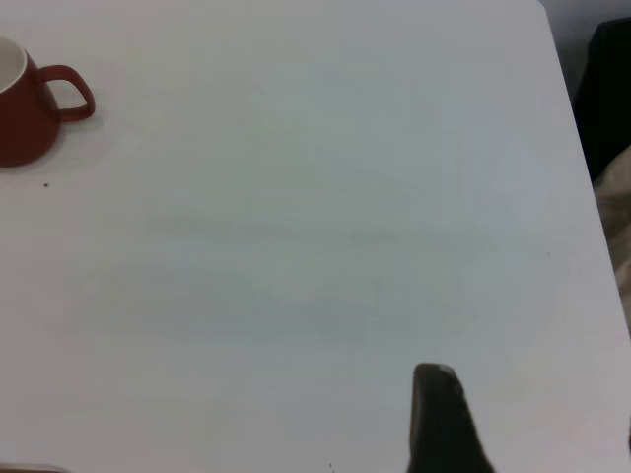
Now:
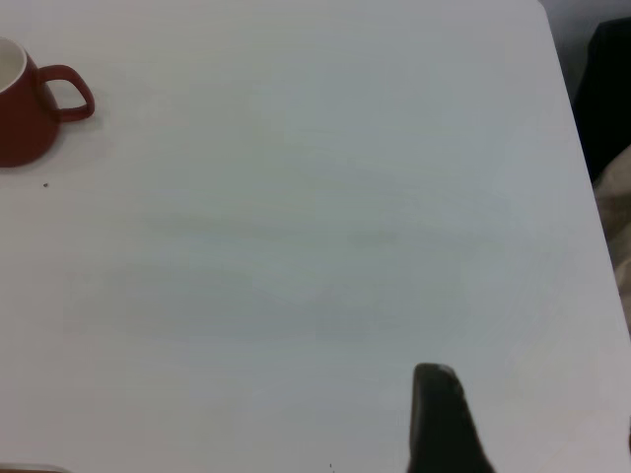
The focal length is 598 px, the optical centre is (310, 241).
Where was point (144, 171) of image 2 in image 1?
[144, 171]
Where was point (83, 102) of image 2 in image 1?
[83, 102]
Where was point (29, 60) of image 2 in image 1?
[29, 60]
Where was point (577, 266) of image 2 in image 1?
[577, 266]
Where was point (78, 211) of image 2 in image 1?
[78, 211]
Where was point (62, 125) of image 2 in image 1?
[63, 125]
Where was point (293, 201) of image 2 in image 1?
[293, 201]
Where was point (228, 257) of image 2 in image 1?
[228, 257]
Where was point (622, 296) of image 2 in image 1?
[622, 296]
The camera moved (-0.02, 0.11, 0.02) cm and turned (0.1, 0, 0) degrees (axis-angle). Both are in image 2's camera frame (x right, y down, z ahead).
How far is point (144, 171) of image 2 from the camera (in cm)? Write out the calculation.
Match in image 1: (144, 171)
Lens distortion: small
Corrected for the turn = (144, 171) rotated by (-0.1, 0, 0) degrees = (144, 172)
Parallax in y = 172 - 171 = 1 px, too small to triangulate
Depth by eye ≈ 54.7 cm
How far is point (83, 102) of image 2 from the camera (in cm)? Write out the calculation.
Match in image 1: (83, 102)
Lens distortion: small
Corrected for the turn = (83, 102) rotated by (-0.1, 0, 0) degrees = (83, 103)
Parallax in y = 103 - 102 = 1 px, too small to triangulate
Depth by eye ≈ 57.6 cm
